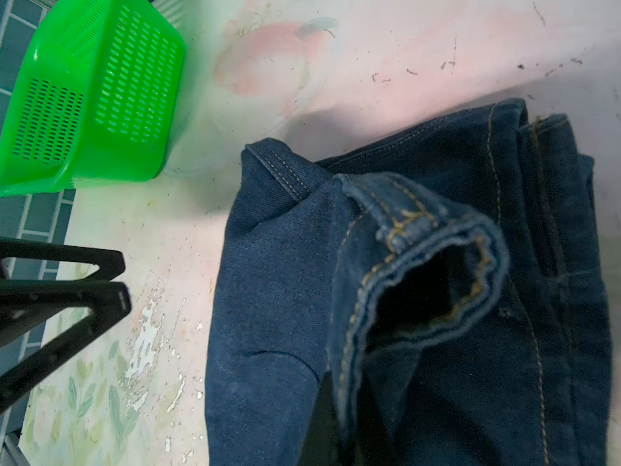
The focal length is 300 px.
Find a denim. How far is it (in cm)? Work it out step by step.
Location: (488, 378)
Edge pixels: (217, 283), (602, 283)
Span in the image = 602 - 217 = 385 px
Real span ~ 20.5 cm
Depth = focal length * real span / span in the image = 300 * 20.5 / 385 = 16.0 cm
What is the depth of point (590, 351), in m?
0.13
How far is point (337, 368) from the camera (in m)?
0.07
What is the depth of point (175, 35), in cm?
38.6
